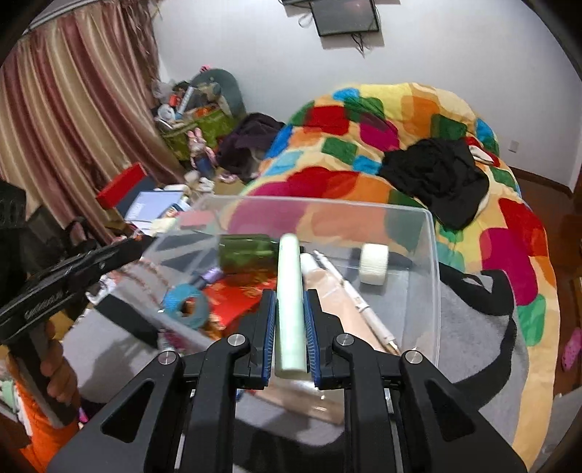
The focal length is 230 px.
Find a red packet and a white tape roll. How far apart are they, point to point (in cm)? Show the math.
Red packet: pixel (240, 295), depth ≈ 21.5 cm
White tape roll: pixel (374, 264), depth ≈ 18.9 cm
Offset in the image plane ≈ 12.8 cm
Depth offset = 21.5 - 18.9 = 2.6 cm
Distance = sqrt(offset in the image plane^2 + depth offset^2) = sqrt(12.8^2 + 2.6^2) = 13.1 cm
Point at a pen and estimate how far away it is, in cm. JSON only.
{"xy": [360, 302], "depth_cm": 18.7}
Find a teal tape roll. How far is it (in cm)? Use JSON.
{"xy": [186, 306], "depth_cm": 16.9}
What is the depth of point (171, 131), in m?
1.536
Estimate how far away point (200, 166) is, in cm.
105.4
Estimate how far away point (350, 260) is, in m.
0.241
